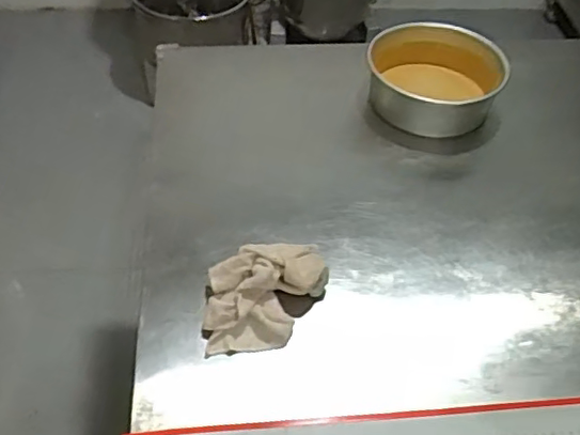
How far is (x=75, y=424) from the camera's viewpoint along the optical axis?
1475 millimetres

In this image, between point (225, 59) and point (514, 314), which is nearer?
point (514, 314)

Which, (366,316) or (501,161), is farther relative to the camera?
(501,161)

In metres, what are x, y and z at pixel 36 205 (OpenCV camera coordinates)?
(-0.804, -0.037, 2.014)

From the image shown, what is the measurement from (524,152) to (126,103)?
171.1 cm

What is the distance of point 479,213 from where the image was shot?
89.2 cm

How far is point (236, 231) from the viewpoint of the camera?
84.2 cm

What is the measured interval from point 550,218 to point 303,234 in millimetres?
361

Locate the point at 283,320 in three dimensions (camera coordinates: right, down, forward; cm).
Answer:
(-0.7, 11.8, 73.5)

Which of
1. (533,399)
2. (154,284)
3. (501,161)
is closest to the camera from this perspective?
(533,399)

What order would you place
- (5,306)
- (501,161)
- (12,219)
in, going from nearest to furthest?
(501,161) → (5,306) → (12,219)

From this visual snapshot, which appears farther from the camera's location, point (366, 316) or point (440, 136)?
point (440, 136)

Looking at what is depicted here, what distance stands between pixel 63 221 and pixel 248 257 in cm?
137.0

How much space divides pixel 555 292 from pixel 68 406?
1171mm

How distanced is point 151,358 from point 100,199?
4.402 feet

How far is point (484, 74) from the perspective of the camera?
3.626 feet

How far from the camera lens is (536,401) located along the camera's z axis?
70.7 cm

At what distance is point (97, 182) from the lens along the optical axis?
2.023 metres

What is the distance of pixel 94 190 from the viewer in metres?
2.006

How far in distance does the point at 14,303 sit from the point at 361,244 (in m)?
1.260

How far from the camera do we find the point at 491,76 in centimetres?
110.1

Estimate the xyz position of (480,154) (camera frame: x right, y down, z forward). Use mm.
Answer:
(294, -98, 986)

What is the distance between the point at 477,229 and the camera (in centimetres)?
86.5
